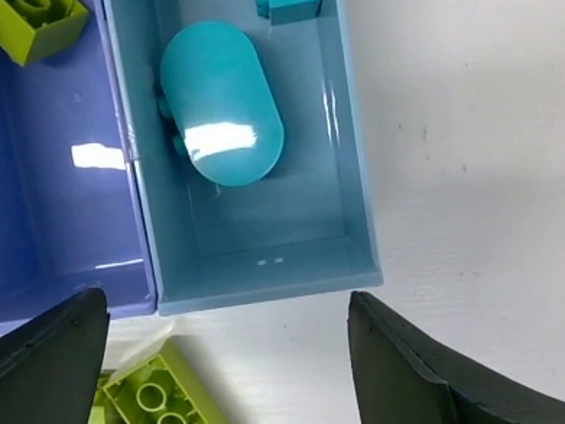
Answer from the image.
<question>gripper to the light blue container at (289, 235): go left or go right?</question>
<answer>right</answer>
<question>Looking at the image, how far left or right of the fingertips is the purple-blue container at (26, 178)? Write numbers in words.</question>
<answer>left: nine centimetres</answer>
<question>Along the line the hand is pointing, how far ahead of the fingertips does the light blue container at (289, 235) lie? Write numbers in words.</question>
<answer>eight centimetres</answer>
